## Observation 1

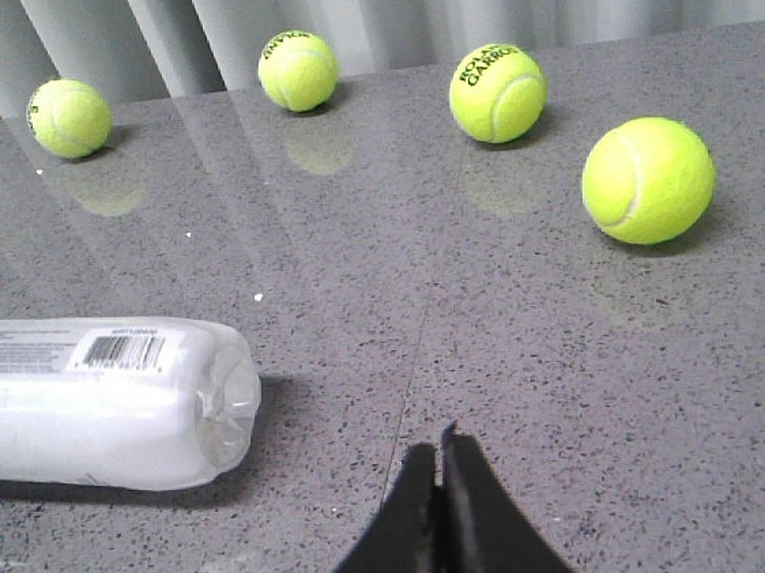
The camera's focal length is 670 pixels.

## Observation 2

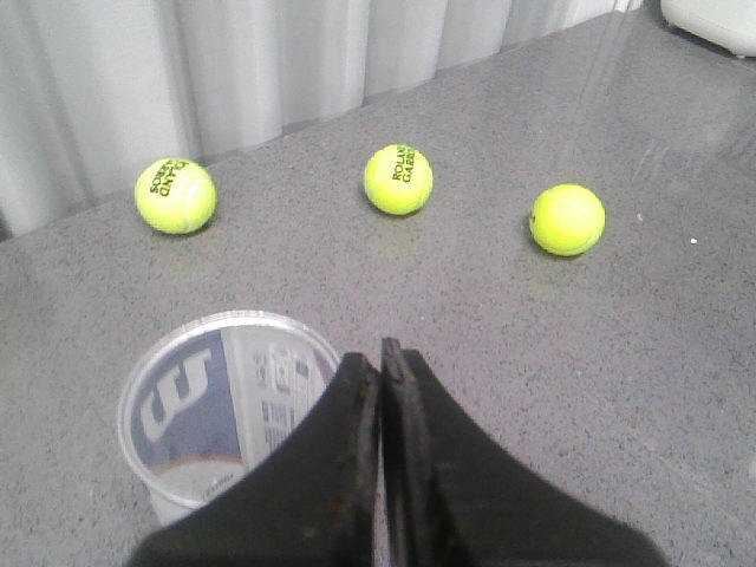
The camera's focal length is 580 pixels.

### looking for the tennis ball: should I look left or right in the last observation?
left

